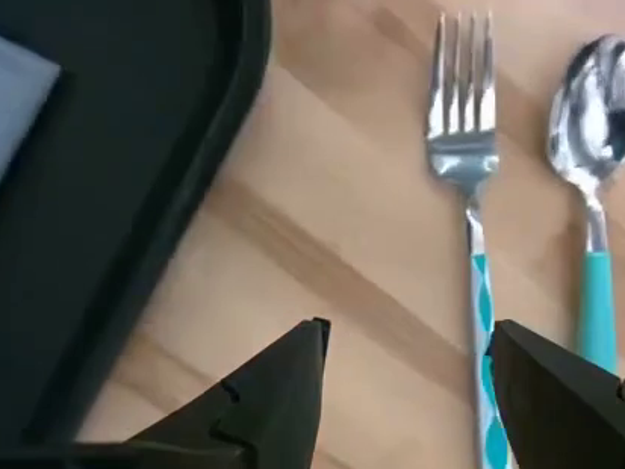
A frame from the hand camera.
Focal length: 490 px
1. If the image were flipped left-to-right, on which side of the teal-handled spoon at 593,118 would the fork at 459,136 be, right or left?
Right
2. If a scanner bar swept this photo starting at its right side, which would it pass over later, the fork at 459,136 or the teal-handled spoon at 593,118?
The fork
